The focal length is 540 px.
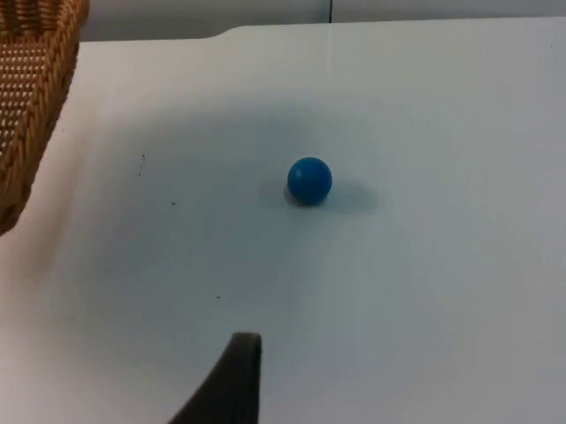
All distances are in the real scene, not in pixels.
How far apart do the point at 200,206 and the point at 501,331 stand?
0.29 meters

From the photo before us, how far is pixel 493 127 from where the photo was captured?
0.59m

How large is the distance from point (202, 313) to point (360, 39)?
1.464 feet

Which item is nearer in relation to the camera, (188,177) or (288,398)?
(288,398)

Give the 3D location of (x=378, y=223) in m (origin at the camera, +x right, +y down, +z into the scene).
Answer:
(0.090, -0.003, 0.500)

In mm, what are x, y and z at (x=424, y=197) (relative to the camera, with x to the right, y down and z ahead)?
(138, -29, 521)

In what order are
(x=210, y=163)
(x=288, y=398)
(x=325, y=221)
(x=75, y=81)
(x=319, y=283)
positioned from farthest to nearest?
(x=75, y=81), (x=210, y=163), (x=325, y=221), (x=319, y=283), (x=288, y=398)

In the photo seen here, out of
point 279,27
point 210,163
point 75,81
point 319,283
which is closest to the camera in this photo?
point 319,283

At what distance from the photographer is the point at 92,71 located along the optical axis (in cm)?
66.8

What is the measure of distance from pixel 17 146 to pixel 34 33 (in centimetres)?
15.8

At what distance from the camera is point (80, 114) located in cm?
61.5

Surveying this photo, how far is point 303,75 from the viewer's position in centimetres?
65.7

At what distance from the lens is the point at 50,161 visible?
0.56 metres

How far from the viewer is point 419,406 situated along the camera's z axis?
1.269 ft

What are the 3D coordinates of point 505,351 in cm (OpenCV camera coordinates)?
(17.0, 9.4, 41.4)

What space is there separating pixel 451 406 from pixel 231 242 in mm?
226

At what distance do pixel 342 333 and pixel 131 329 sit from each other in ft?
0.55

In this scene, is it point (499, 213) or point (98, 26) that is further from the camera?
point (98, 26)

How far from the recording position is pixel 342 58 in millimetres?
679

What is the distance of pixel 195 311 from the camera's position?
44.3 cm

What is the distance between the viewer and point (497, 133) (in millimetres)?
579

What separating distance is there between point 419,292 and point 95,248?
0.29 meters

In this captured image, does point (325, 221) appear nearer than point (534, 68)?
Yes
